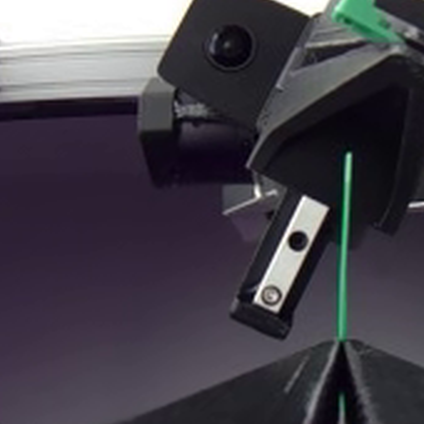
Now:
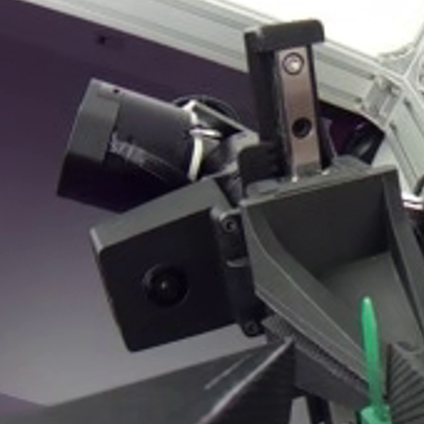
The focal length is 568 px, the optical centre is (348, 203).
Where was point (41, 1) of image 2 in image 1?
[104, 92]
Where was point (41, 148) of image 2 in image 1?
[138, 262]
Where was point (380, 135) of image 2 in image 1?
out of view
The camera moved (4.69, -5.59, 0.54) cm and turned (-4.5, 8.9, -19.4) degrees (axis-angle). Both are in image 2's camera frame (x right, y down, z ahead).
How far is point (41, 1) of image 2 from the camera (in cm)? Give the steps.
Match in image 1: (104, 92)
Lens distortion: too large to triangulate
Estimated depth ≈ 63.1 cm
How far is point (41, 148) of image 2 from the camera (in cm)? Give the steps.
Match in image 1: (138, 262)
Lens distortion: too large to triangulate
Estimated depth ≈ 199.9 cm
